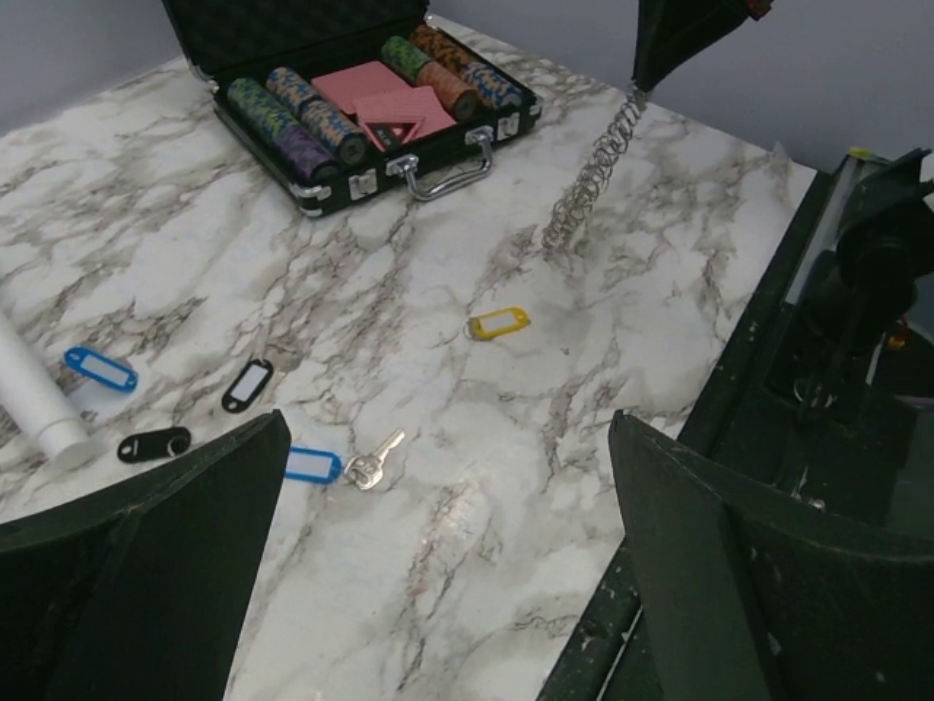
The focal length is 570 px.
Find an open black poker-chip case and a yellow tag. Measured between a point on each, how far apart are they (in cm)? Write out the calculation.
Open black poker-chip case: pixel (350, 102), depth ≈ 61.1 cm
Yellow tag: pixel (499, 322), depth ≈ 47.9 cm
Gap in the image plane ≈ 28.8 cm
Depth gap = 61.1 − 47.9 = 13.2 cm
Total distance = √(gap in the image plane² + depth gap²) = √(28.8² + 13.2²) = 31.7 cm
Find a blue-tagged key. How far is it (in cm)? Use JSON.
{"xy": [314, 465], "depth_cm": 39.1}
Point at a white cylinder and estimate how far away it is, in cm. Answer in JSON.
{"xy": [37, 402], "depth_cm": 37.4}
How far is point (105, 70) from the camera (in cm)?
64.3
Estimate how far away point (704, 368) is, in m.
0.472
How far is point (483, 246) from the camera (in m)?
0.537
